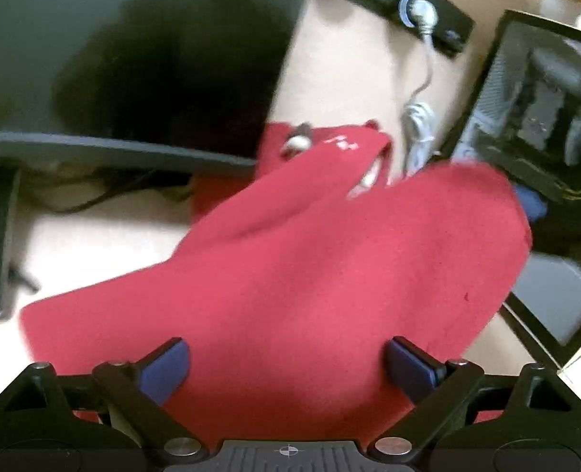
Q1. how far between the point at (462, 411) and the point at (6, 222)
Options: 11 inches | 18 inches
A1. 11 inches

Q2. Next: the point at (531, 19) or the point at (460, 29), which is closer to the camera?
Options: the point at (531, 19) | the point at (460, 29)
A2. the point at (531, 19)

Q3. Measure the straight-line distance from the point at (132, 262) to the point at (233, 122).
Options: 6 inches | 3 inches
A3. 6 inches

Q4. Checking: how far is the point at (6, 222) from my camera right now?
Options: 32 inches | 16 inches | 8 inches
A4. 8 inches

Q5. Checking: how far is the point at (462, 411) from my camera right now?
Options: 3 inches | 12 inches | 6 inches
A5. 3 inches

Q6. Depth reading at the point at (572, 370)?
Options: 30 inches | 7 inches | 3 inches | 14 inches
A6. 14 inches

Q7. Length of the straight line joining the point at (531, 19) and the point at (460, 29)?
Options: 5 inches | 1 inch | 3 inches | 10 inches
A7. 5 inches

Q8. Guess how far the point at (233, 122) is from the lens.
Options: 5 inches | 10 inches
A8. 10 inches

